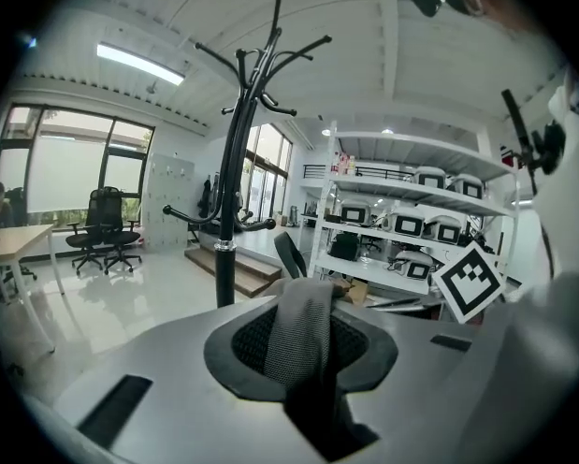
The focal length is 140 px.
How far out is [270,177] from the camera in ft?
18.265

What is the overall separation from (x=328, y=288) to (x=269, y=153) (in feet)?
20.111

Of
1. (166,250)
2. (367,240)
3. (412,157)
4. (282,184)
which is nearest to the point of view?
(412,157)

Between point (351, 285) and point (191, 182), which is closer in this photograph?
point (351, 285)

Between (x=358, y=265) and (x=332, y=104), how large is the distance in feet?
7.002

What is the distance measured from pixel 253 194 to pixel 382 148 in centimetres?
449.5

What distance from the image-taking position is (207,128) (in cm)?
273.3

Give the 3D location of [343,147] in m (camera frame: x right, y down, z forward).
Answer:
(0.573, -0.906, 1.307)

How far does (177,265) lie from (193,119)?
3.134 m

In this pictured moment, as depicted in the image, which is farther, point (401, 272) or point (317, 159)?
point (317, 159)

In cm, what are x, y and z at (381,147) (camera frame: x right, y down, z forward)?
(89.3, -83.3, 110.2)

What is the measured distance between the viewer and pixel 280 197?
627.3cm

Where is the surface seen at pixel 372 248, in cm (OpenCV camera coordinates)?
(264.3, 53.1, 406.5)

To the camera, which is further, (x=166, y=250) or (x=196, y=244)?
(x=196, y=244)

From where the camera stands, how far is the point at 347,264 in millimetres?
1278

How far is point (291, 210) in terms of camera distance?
6.714 metres

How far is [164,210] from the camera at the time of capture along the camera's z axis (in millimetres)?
241

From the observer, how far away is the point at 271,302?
9.5 centimetres

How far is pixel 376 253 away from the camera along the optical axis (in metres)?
3.686

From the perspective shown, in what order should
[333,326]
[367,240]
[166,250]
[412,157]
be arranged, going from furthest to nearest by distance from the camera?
[367,240] → [166,250] → [412,157] → [333,326]

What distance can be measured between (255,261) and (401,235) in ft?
6.577

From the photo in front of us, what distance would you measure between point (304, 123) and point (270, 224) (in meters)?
6.498

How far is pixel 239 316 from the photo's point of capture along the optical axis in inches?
2.94
